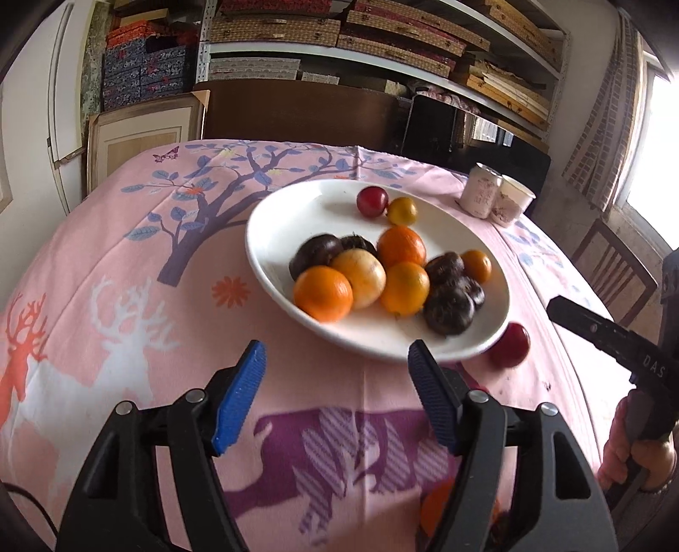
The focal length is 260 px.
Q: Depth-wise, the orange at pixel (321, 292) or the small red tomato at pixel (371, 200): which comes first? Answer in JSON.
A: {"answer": "orange"}
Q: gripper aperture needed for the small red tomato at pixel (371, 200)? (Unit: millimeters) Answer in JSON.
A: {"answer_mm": 37}
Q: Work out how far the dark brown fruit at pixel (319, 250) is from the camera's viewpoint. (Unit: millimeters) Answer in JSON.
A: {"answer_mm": 176}
